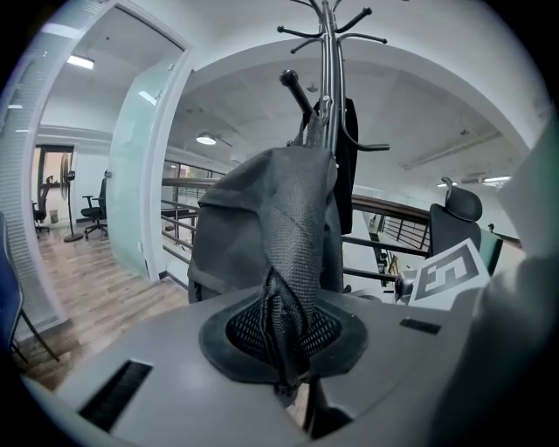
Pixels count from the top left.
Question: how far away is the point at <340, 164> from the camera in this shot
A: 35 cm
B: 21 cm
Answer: B: 21 cm

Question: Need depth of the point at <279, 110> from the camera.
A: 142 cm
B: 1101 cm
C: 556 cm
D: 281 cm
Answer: D: 281 cm

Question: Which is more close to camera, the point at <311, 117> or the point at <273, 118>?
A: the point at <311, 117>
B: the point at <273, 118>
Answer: A: the point at <311, 117>

